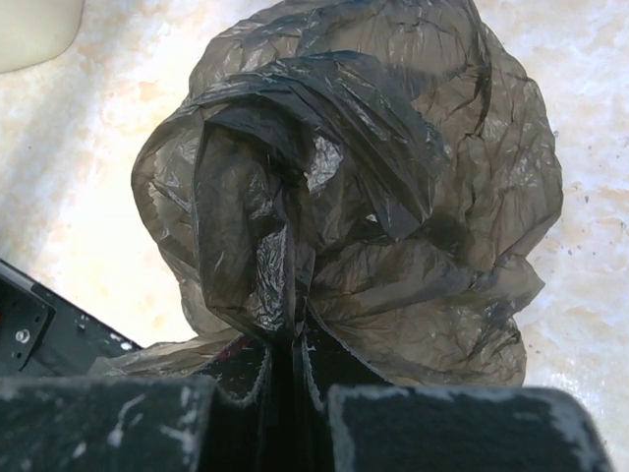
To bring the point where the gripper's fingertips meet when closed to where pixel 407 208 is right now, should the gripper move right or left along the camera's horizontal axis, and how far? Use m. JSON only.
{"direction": "right", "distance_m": 0.035}

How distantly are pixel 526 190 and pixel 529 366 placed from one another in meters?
0.178

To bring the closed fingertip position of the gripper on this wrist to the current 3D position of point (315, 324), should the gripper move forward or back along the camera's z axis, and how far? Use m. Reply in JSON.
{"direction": "back", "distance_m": 0.040}

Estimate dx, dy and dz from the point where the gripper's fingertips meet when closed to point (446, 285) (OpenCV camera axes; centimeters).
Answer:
(5.8, -0.3, 1.2)

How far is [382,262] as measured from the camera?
14.2 cm

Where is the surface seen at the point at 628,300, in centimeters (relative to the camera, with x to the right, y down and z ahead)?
(21.6, 4.4, 29.6)

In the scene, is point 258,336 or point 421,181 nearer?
point 258,336

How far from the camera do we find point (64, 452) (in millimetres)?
29

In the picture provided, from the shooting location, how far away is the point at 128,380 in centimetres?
3.3

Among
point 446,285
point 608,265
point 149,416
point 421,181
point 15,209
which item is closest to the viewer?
point 149,416

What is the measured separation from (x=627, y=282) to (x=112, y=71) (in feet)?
1.795

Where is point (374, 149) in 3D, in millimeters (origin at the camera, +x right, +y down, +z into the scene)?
(16, -23, 116)

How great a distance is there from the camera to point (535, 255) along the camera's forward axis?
1.042 ft

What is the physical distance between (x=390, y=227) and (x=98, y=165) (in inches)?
17.22

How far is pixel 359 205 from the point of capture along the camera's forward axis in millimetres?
120

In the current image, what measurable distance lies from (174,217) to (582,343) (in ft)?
0.967

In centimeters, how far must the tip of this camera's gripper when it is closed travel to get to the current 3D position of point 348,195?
4.8

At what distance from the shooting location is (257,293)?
10.9cm

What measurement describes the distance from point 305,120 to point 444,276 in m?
0.084

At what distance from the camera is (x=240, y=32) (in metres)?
0.159

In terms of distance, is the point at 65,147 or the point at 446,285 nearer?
the point at 446,285

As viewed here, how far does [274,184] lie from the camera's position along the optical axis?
110mm

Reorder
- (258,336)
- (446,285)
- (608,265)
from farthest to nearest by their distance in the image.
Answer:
(608,265) > (446,285) > (258,336)

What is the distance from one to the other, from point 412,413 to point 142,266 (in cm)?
42.3

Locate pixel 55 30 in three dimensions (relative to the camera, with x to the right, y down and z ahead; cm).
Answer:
(-31.7, -25.1, 50.6)

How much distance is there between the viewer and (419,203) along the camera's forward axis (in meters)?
0.122
